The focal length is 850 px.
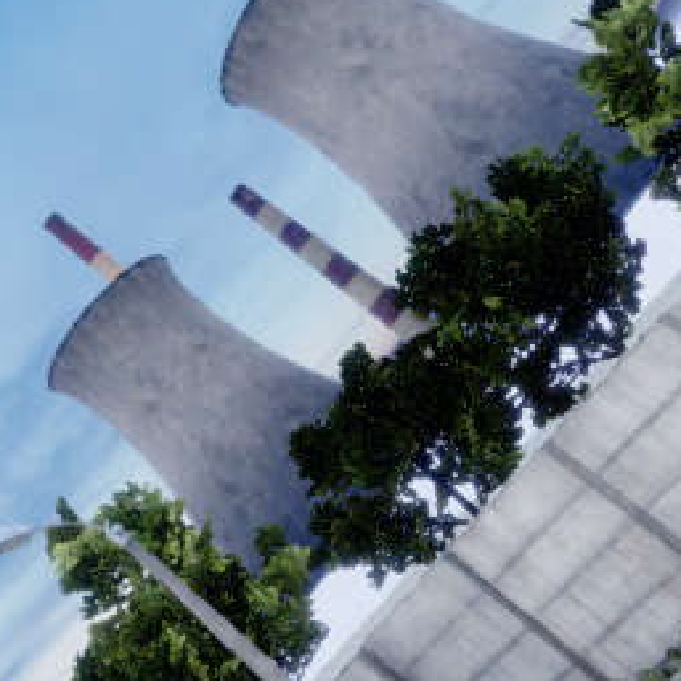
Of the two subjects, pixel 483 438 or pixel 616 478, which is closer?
pixel 616 478

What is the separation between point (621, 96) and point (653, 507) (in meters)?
8.28

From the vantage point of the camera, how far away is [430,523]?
804 inches

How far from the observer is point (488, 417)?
18.5 m

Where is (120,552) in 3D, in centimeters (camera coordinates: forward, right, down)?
(2152, -571, 530)

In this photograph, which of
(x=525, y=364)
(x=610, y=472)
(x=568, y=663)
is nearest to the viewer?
(x=610, y=472)

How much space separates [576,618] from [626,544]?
1.73 metres

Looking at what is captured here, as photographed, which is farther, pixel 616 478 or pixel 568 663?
pixel 568 663

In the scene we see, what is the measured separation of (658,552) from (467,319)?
6.38 m

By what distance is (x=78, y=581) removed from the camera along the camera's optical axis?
2163cm

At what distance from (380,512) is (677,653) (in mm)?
6739

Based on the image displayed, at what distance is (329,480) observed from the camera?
67.4 ft

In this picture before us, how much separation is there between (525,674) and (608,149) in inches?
2800

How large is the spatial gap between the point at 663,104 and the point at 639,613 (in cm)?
980

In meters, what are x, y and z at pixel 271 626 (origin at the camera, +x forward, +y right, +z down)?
(22.31, -1.94, 7.16)

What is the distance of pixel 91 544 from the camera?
22157 millimetres

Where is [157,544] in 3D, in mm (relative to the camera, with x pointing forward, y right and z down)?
(21112, -4659, 4968)

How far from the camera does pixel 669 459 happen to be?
14.7 m

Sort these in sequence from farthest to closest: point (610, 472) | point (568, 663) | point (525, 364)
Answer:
point (525, 364) → point (568, 663) → point (610, 472)

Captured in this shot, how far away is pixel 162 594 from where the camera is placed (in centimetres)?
2223

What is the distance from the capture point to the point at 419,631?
56.3 ft

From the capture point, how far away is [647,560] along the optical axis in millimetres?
15347

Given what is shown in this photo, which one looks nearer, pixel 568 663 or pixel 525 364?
pixel 568 663
